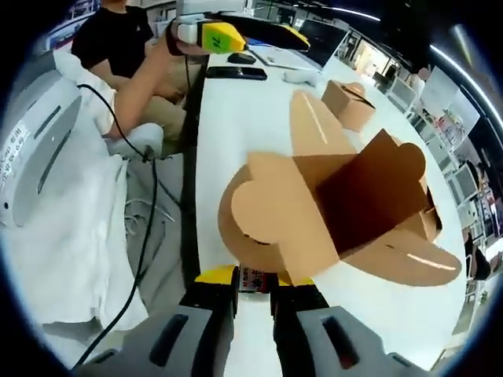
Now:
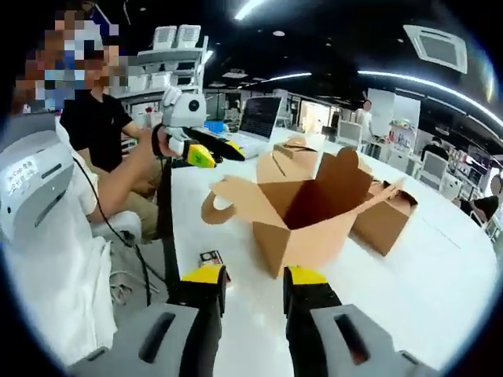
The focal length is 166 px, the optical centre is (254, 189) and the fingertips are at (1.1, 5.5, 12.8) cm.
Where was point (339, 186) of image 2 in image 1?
[390, 186]
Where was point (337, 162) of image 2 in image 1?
[397, 154]
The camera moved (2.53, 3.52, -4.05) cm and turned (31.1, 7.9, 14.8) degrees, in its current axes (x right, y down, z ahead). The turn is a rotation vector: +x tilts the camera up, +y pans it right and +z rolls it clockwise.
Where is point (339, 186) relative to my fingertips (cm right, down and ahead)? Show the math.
Match in image 1: (390, 186)
Lens distortion: too large to triangulate
Estimated depth ≈ 18.9 cm
Right of the camera ≈ 10.8 cm
Down from the camera ≈ -0.4 cm
From the fingertips = (right, down, depth) − fingertips = (10.8, -0.4, 18.9) − (1.1, 5.5, 12.8) = (9.7, -5.9, 6.1) cm
Between the fingers? no
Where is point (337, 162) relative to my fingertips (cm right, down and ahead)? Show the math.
Match in image 1: (397, 154)
Lens distortion: too large to triangulate
Estimated depth ≈ 19.5 cm
Right of the camera ≈ 10.9 cm
Down from the camera ≈ -3.6 cm
From the fingertips = (right, down, depth) − fingertips = (10.9, -3.6, 19.5) − (1.1, 5.5, 12.8) = (9.8, -9.1, 6.7) cm
Between the fingers? no
